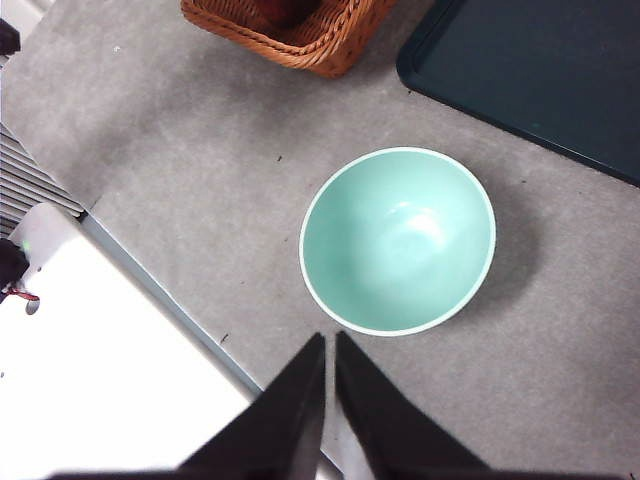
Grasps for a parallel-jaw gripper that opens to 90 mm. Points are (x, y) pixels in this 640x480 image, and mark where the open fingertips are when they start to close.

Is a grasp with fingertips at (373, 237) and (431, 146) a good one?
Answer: Yes

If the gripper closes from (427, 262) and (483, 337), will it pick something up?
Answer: Yes

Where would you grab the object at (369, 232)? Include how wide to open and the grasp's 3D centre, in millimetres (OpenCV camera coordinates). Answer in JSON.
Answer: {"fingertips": [[419, 231], [502, 181]], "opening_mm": 60, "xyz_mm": [86, -21, 293]}

